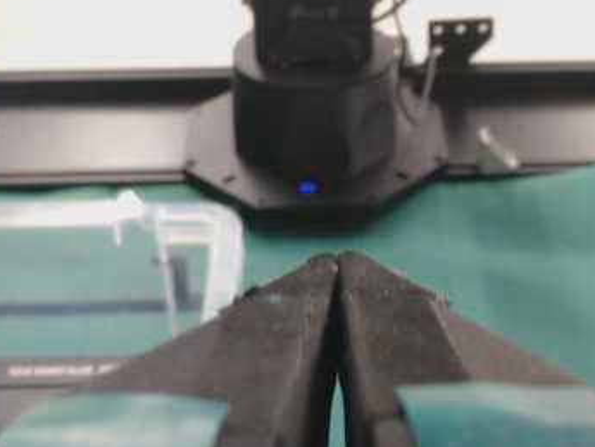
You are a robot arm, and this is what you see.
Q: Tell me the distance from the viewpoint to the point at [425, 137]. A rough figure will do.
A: Close to 29 in.
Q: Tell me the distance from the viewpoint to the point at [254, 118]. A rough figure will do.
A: Close to 28 in.
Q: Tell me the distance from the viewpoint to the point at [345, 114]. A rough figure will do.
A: Close to 27 in.
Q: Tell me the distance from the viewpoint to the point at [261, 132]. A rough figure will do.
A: Close to 28 in.
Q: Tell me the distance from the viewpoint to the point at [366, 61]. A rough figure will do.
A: Close to 27 in.
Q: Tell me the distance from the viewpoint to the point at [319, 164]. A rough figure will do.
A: Close to 28 in.
